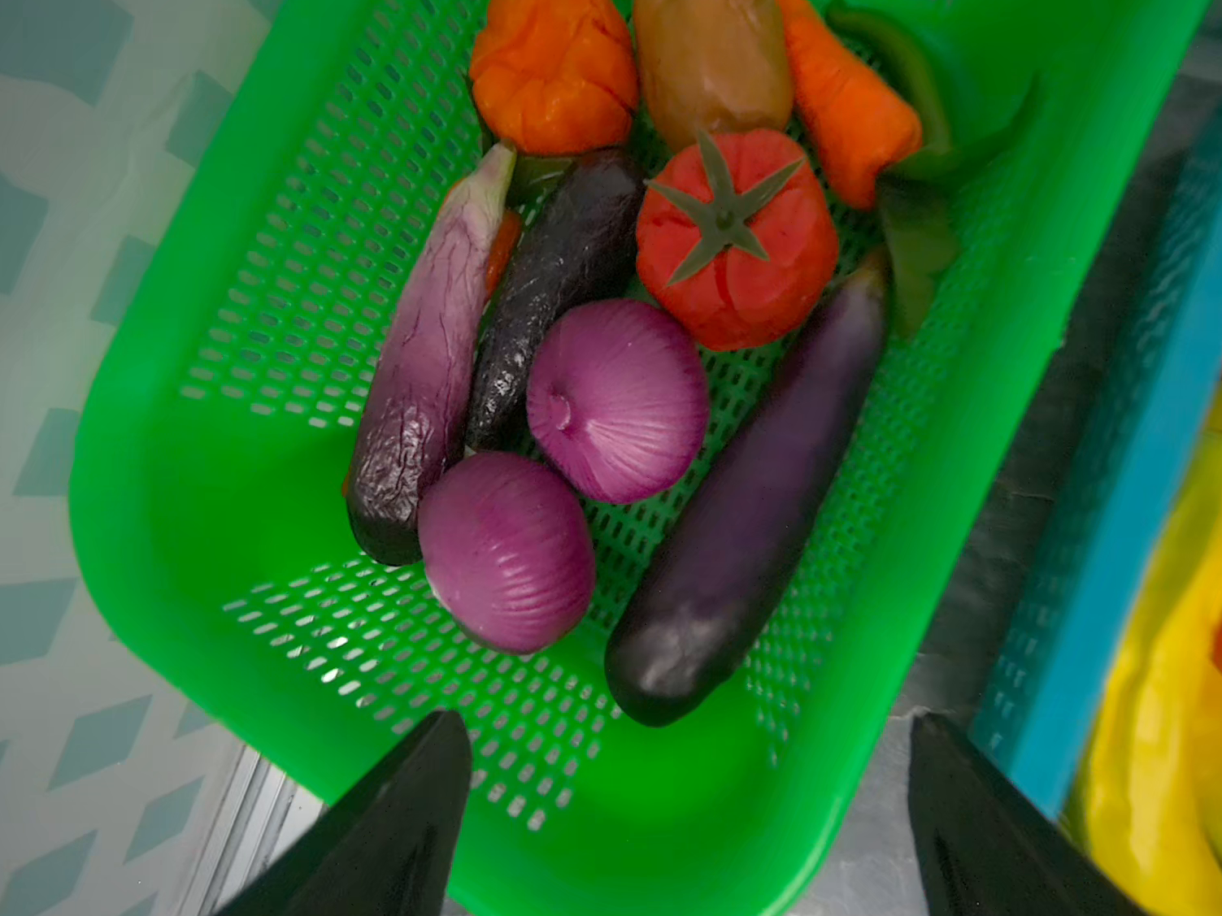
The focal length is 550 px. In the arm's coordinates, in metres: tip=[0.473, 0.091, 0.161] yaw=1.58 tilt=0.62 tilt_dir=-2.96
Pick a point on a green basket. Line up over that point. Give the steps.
Green basket: pixel (171, 514)
Spot straight below the gripper: (712, 634)
Error right in the picture ≈ -0.183 m
Error up in the picture ≈ 0.040 m
Picture right, in the arm's axes = (cos(yaw), sin(yaw)) = (cos(1.58), sin(1.58)) = (-0.009, 1.000)
Picture up, in the arm's axes = (-sin(yaw), cos(yaw)) = (-1.000, -0.009)
Move = error right · picture right + error up · picture up = -0.183 · (-0.009, 1.000) + 0.040 · (-1.000, -0.009) = (-0.038, -0.183) m
Target = tip + move = (0.473, 0.091) + (-0.038, -0.183) = (0.435, -0.092) m
Distance to move = √((-0.038)² + (-0.183)²) = 0.187 m
Lined up to begin with (within 0.02 m)? 0.187 ≥ 0.02, so no
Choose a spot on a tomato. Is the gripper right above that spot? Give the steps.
Tomato: pixel (737, 236)
Spot straight below the gripper: (712, 634)
Error right in the picture ≈ 0.012 m
Error up in the picture ≈ 0.126 m
Picture right, in the arm's axes = (cos(yaw), sin(yaw)) = (cos(1.58), sin(1.58)) = (-0.009, 1.000)
Picture up, in the arm's axes = (-sin(yaw), cos(yaw)) = (-1.000, -0.009)
Move = error right · picture right + error up · picture up = 0.012 · (-0.009, 1.000) + 0.126 · (-1.000, -0.009) = (-0.126, 0.011) m
Target = tip + move = (0.473, 0.091) + (-0.126, 0.011) = (0.347, 0.102) m
Distance to move = √((-0.126)² + 0.011²) = 0.126 m
Lined up (within 0.02 m)? 0.126 ≥ 0.02, so no
